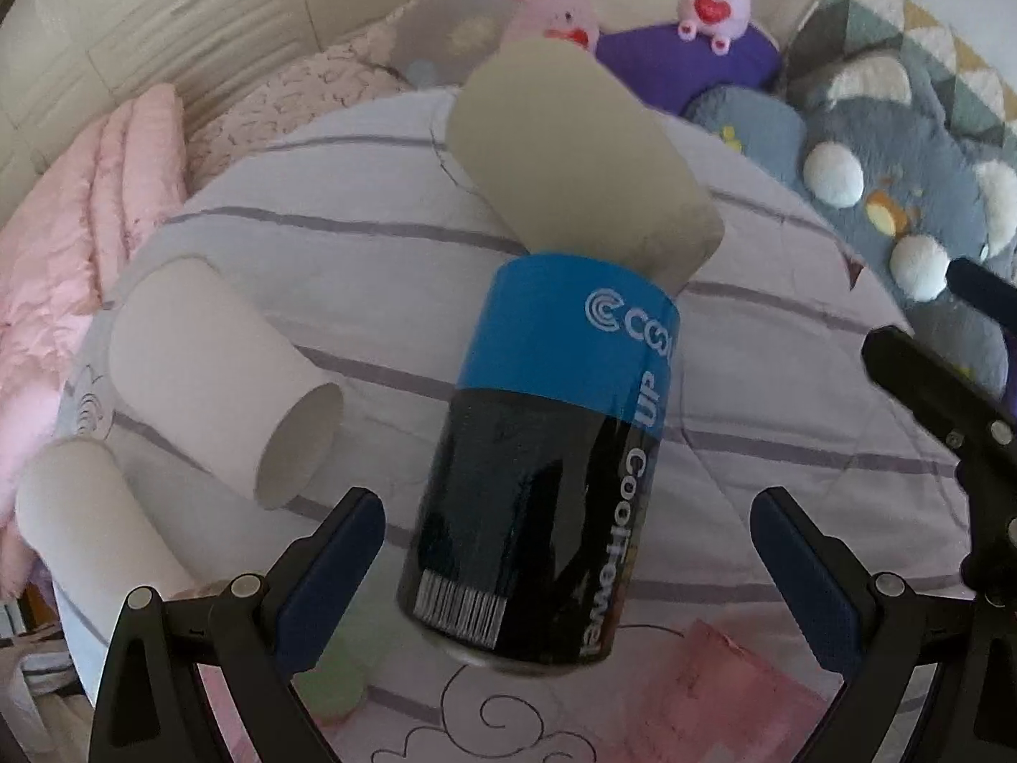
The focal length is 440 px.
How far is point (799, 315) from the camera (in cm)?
18.6
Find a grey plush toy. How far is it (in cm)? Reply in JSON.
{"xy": [915, 197], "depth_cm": 42.8}
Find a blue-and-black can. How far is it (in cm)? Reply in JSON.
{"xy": [520, 560], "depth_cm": 9.2}
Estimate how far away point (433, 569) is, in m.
0.09
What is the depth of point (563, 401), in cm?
10.4
